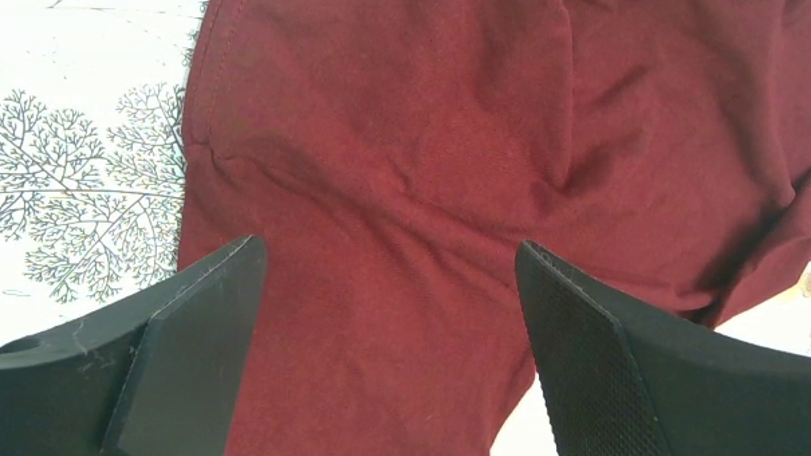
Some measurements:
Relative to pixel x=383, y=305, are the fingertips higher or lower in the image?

The fingertips are higher in the image.

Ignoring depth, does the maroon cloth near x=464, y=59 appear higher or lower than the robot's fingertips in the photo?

The maroon cloth near x=464, y=59 is higher in the photo.

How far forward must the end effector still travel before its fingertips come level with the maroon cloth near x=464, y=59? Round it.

About 11 centimeters along the axis.

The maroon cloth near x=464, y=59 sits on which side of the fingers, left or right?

My answer: right.

